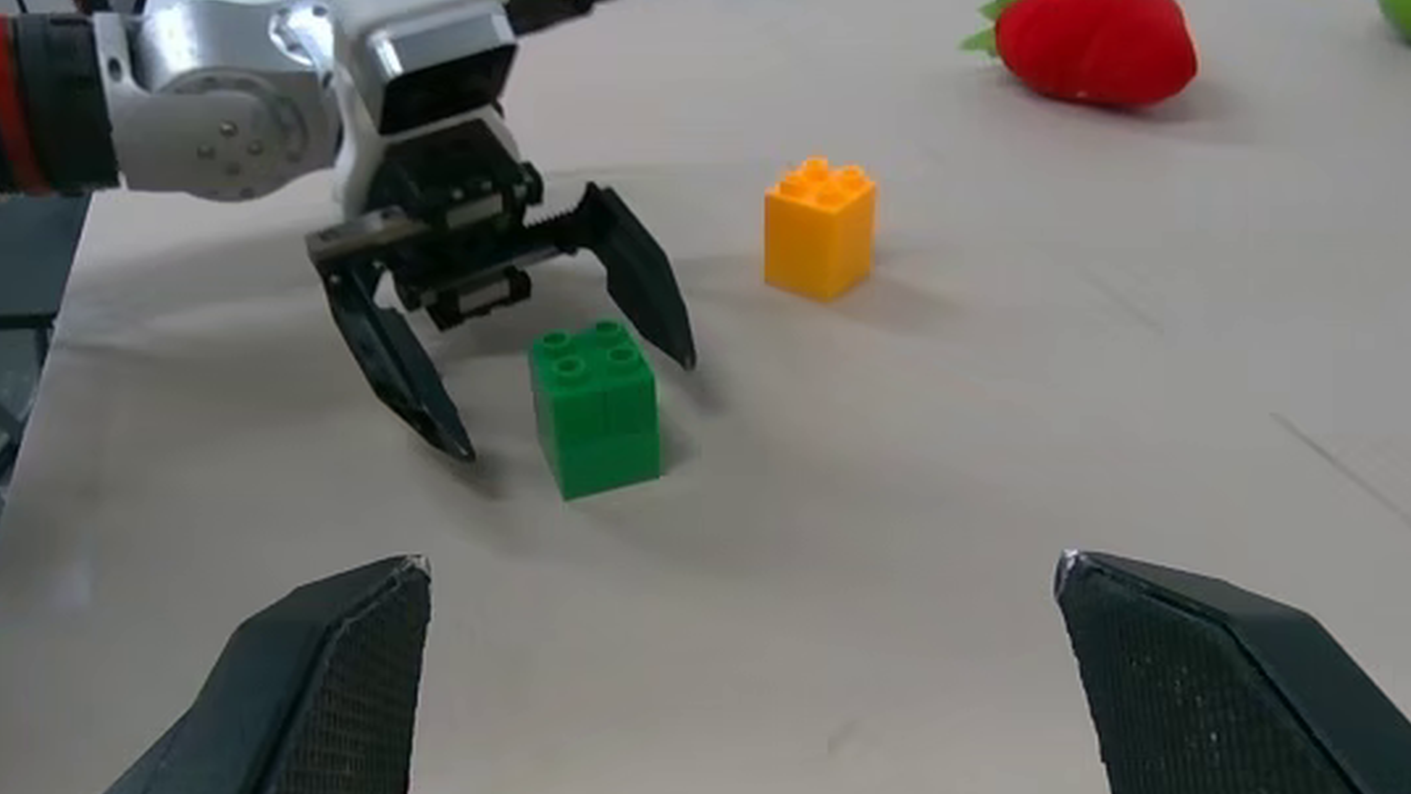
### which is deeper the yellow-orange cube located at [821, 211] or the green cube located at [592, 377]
yellow-orange cube

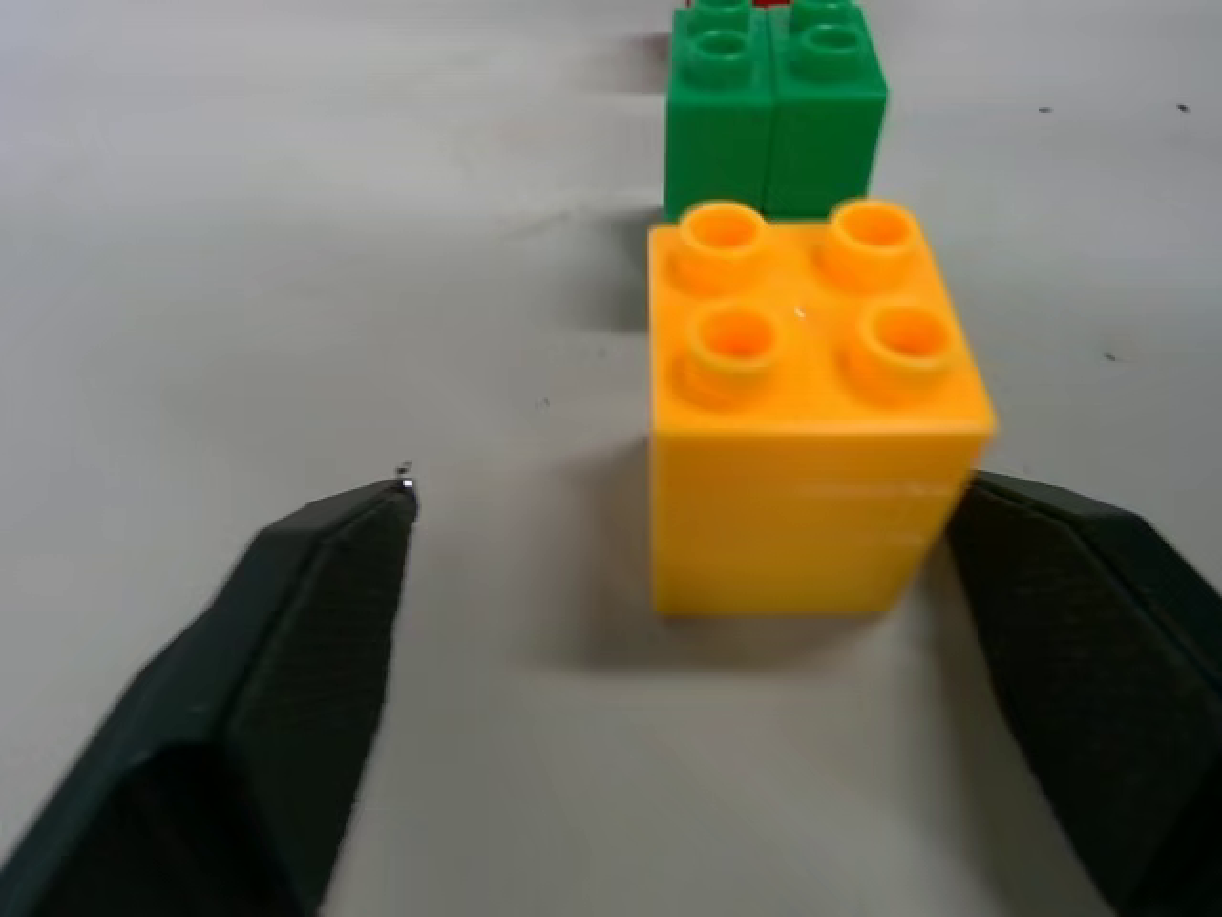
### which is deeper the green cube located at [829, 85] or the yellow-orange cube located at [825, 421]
green cube

